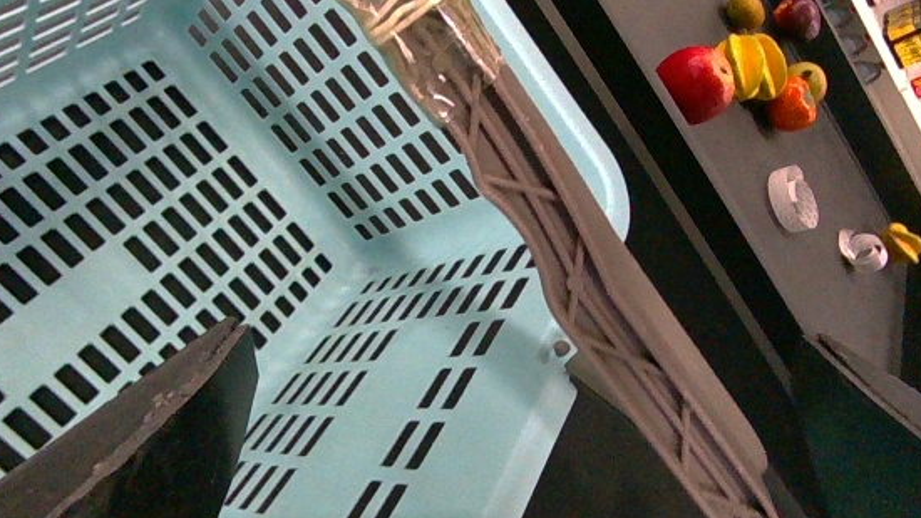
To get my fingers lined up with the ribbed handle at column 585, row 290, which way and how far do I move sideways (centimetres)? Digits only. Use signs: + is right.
1.2
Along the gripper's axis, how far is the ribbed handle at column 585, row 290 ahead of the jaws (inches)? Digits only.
0.7
